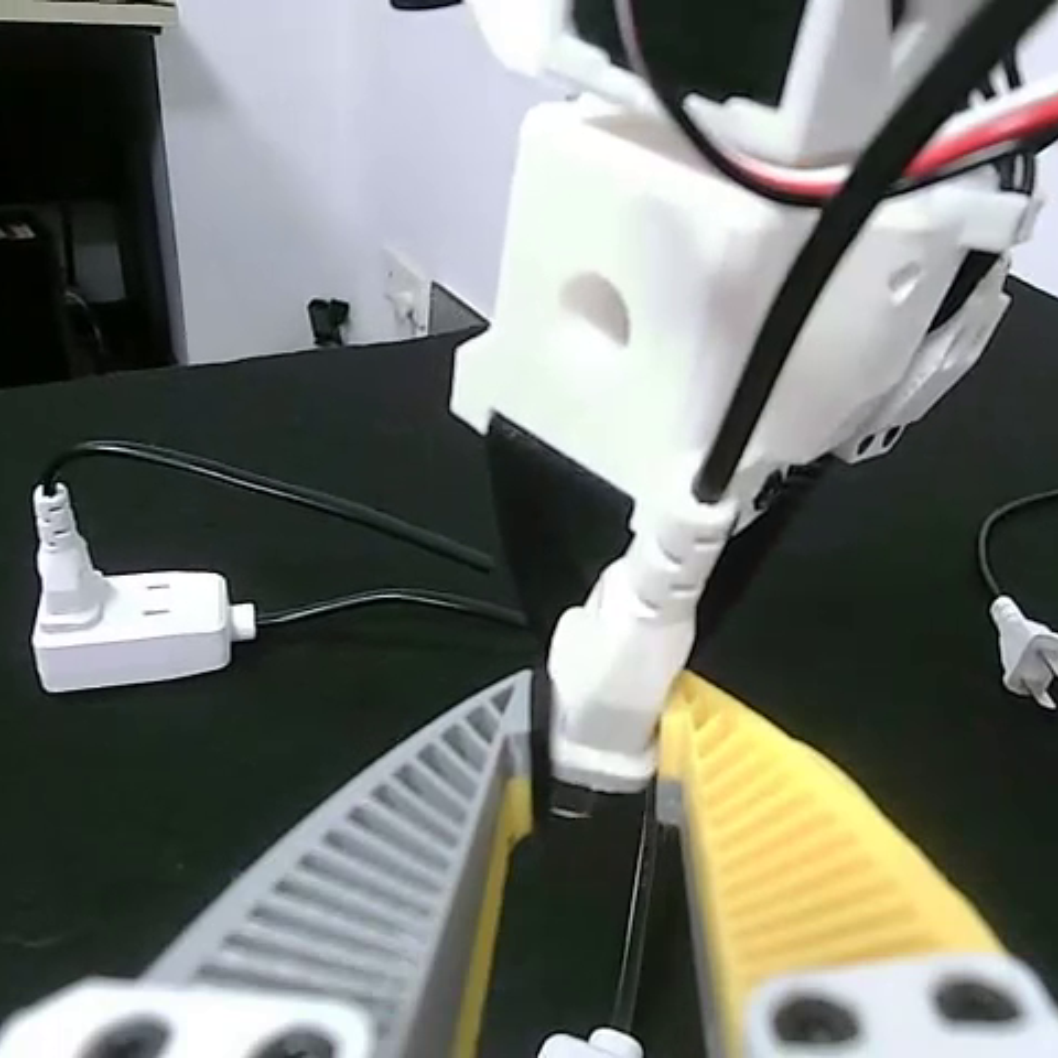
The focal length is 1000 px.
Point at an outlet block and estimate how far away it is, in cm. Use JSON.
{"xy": [126, 627], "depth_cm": 28.3}
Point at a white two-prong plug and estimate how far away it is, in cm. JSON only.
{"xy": [611, 662], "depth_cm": 12.0}
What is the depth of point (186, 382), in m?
0.435
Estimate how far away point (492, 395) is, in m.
0.124
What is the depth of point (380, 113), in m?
1.329
